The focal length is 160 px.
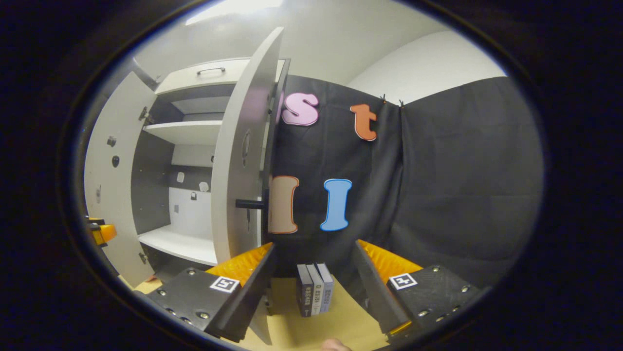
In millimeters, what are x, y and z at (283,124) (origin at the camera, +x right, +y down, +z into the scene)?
(-140, -305, 720)

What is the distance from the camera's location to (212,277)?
2.58 inches

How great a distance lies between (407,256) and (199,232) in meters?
1.028

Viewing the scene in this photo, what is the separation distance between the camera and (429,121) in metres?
0.636

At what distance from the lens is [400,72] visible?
937mm

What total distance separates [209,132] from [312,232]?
673mm

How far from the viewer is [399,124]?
0.827m

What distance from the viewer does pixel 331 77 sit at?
173.2 cm

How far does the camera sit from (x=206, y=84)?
1.072 ft

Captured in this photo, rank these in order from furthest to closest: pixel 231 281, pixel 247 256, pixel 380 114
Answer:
pixel 380 114
pixel 247 256
pixel 231 281

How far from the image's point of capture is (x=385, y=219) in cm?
77.8

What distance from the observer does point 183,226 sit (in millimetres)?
532

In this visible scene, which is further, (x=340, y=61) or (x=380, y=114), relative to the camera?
(x=340, y=61)

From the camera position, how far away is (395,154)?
783 millimetres

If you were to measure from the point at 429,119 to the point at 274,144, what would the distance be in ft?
2.728

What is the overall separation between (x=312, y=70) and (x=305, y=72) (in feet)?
0.323

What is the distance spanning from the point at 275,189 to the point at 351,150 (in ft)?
1.440

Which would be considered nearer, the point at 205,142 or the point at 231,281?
the point at 231,281

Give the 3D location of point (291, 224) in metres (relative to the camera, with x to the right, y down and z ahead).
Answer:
(-0.099, 0.253, 0.733)

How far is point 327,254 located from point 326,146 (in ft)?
2.106

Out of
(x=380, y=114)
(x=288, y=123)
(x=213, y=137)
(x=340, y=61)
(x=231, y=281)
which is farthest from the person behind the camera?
(x=340, y=61)

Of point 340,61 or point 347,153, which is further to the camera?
point 340,61

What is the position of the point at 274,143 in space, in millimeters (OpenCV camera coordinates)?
(-96, -105, 385)
